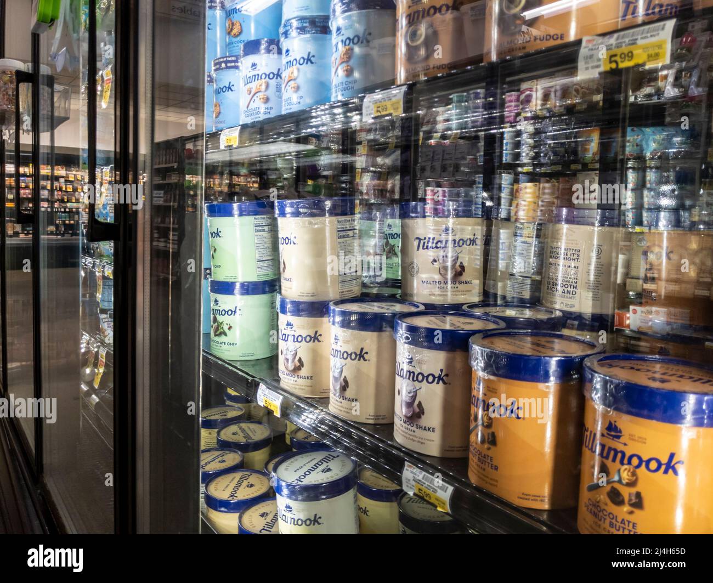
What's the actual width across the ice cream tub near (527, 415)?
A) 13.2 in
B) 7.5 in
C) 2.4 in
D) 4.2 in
D)
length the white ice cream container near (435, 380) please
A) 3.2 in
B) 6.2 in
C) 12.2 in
B)
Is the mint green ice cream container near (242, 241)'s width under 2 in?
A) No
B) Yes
A)
